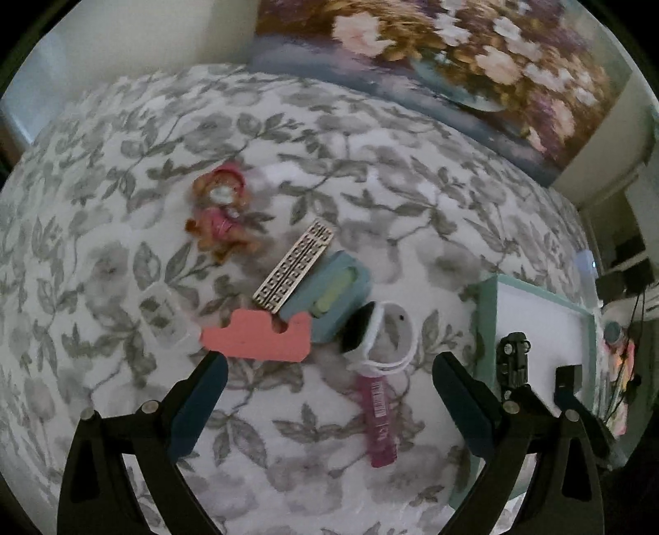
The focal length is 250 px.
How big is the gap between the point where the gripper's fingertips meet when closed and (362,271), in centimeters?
7.4

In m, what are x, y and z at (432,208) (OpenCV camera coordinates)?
(0.109, -0.078, 0.241)

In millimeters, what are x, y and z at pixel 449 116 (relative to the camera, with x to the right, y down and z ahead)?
(192, -263, 302)

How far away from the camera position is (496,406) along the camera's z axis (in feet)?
0.211

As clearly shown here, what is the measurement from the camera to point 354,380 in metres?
0.175

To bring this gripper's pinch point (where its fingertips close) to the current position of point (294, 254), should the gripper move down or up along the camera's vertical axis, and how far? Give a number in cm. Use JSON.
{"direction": "up", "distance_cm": 5.5}

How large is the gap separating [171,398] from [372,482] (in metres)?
0.168

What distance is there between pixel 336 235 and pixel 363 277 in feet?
0.157

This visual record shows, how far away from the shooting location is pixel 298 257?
180mm

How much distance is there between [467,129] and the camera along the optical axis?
0.313 m

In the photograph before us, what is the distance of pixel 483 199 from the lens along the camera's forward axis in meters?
0.271

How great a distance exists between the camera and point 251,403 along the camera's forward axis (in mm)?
156

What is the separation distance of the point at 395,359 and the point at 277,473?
0.411ft

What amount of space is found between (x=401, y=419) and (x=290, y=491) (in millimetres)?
103

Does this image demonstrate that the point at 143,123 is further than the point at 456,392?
Yes

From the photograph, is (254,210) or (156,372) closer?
(156,372)

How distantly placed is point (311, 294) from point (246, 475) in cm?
14.4

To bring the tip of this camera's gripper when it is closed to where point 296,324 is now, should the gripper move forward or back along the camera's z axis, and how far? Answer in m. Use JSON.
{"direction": "forward", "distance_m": 0.029}

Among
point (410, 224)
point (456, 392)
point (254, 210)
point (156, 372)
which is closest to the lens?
point (456, 392)

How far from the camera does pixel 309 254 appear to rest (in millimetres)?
183

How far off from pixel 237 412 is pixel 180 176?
215 millimetres

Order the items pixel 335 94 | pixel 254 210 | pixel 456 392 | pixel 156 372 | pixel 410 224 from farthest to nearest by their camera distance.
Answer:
1. pixel 335 94
2. pixel 410 224
3. pixel 254 210
4. pixel 156 372
5. pixel 456 392

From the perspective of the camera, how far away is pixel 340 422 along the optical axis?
0.535 ft

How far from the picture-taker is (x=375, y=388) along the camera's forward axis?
167mm

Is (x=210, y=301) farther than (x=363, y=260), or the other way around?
(x=363, y=260)

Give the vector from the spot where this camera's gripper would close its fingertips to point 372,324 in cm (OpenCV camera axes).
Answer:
(2.8, -0.8, 2.6)

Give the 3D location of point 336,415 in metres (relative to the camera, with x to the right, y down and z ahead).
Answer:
(0.006, 0.096, 0.165)
